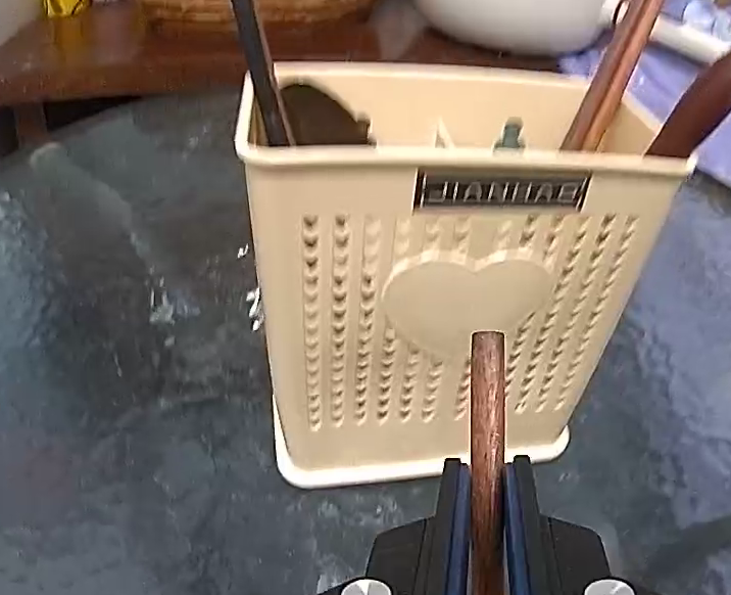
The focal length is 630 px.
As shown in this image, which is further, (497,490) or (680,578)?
(680,578)

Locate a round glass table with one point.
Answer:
(32, 363)

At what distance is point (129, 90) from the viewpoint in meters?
0.677

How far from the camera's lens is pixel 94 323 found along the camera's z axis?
335mm

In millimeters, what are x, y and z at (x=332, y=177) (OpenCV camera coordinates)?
(-9, -32, 167)

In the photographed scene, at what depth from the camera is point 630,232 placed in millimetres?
193

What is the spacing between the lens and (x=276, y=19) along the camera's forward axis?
0.701 metres

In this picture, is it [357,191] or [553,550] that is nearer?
[553,550]

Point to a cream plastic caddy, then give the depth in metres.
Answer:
(454,261), 0.190 metres

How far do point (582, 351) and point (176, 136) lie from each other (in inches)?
16.24

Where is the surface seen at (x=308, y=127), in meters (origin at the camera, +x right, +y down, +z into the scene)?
(-0.021, -0.059, 0.216)

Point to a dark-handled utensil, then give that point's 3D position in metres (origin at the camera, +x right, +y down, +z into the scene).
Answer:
[247,3], at (-0.042, -0.094, 0.186)

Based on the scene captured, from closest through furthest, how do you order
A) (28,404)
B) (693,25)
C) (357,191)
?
1. (357,191)
2. (28,404)
3. (693,25)

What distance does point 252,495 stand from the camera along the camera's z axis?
10.16 inches

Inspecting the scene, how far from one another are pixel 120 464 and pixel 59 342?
95mm

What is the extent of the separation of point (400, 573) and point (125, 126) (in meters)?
0.532

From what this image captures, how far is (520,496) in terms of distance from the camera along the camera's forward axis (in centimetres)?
10.6

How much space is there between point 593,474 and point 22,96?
0.744 meters

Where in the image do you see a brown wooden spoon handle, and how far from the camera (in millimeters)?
(707,97), 165 millimeters

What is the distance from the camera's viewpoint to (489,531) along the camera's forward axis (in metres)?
0.116

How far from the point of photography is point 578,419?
11.61 inches
